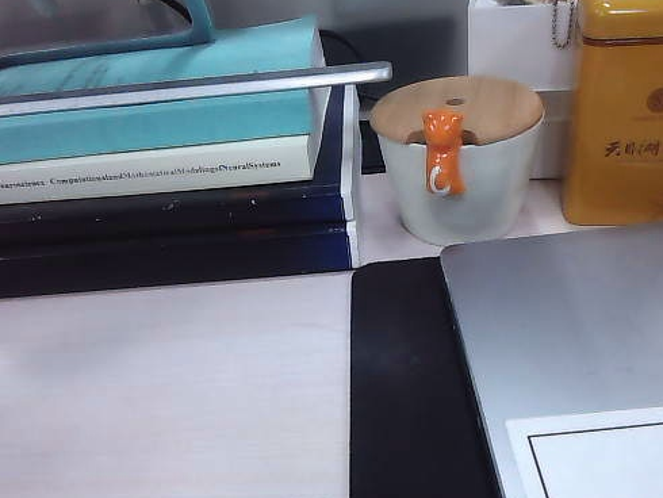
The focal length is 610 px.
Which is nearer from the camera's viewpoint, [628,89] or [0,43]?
[628,89]

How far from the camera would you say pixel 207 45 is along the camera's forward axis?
49.2 cm

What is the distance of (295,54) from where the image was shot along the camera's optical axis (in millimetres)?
448

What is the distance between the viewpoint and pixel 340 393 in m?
0.302

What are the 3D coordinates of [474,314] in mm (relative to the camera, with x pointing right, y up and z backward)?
(72, -33, -305)

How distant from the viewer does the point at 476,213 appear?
1.194 feet

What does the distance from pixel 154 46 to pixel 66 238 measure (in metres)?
0.188

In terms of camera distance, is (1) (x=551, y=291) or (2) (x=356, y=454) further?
(1) (x=551, y=291)

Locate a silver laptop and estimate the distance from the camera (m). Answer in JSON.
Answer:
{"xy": [610, 318], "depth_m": 0.289}

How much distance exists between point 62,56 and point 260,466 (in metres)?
0.385

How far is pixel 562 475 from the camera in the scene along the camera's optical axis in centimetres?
21.8

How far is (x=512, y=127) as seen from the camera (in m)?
0.356

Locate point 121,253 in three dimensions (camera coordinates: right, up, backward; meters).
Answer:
(-0.128, -0.003, -0.389)

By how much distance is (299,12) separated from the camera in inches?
22.59

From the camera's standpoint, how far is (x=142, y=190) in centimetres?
39.7

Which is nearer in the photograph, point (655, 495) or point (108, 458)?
point (655, 495)

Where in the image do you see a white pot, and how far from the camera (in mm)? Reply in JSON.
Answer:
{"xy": [455, 163], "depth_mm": 337}

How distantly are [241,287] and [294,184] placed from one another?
72mm

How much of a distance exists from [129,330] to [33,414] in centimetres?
6.8

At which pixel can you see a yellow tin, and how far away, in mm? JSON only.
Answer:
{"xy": [659, 95], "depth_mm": 325}

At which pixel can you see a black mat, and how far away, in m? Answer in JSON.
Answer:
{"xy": [402, 426], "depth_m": 0.274}
